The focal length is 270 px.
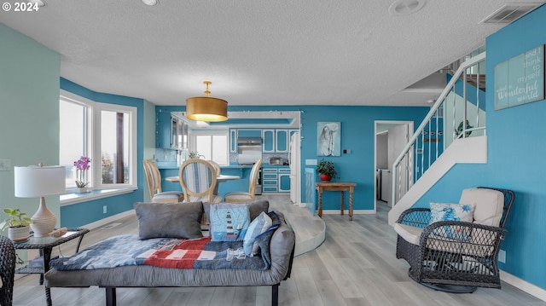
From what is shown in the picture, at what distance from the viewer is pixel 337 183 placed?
17.3 feet

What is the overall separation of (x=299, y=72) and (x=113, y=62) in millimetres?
2369

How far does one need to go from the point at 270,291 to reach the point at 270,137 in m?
6.52

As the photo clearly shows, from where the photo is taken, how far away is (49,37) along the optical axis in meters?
2.65

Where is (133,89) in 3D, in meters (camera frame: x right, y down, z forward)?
(-2.43, -1.10, 4.61)

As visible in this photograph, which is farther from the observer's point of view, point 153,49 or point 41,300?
point 153,49

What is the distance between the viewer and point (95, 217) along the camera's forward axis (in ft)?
14.3

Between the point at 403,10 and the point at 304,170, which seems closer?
the point at 403,10

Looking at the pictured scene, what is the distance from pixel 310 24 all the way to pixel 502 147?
2.14 metres

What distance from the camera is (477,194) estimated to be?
2.47 metres

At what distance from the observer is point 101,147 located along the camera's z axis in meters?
4.87

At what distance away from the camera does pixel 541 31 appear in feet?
7.06

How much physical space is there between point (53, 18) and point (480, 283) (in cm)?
431

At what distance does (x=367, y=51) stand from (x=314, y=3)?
1132 millimetres

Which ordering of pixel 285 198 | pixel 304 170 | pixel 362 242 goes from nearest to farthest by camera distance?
pixel 362 242 < pixel 304 170 < pixel 285 198

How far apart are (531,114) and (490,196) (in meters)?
0.76

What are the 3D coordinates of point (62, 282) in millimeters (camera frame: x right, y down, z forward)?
(-1485, 915, 1871)

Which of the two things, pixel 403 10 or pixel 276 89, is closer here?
pixel 403 10

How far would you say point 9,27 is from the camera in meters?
2.47

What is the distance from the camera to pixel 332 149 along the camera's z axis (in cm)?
584

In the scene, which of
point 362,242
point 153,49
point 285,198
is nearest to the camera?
point 153,49

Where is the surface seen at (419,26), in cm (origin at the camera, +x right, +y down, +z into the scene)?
(131, -113, 238)

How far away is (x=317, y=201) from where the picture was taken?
5.72 meters
